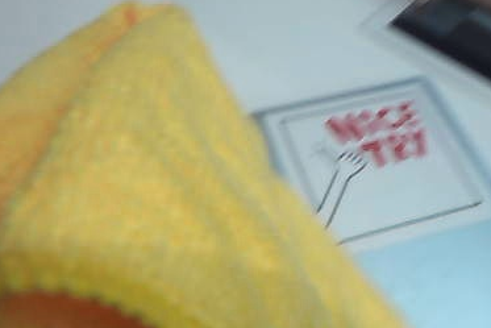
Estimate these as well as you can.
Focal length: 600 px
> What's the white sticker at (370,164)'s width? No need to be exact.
Approx. 9cm.
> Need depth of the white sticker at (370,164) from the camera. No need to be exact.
Approx. 29cm.
